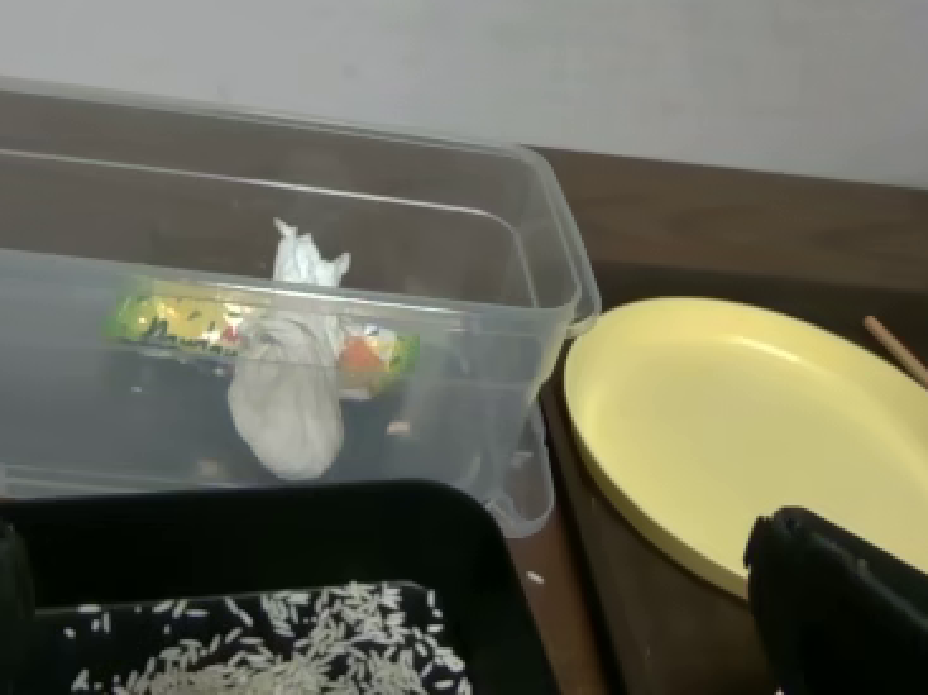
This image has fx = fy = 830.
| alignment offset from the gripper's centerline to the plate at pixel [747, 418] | 0.167 meters right, 0.156 meters down |
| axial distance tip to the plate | 0.237 meters |
